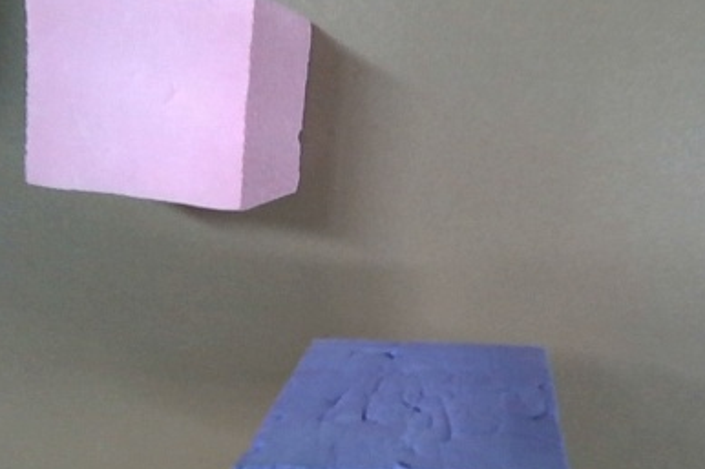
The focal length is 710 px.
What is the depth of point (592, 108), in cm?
24.6
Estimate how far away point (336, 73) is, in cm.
24.6
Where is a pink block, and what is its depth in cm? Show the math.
Position in the image: (165, 83)
Edge pixels: (28, 75), (302, 108)
Apparent size = √((302 - 28)² + (108 - 75)²) = 276 px
Physical size ≈ 8.0 cm
Distance from the camera = focal length × physical size / apparent size = 710 × 8.0 / 276 = 20.6 cm
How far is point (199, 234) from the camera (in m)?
0.261
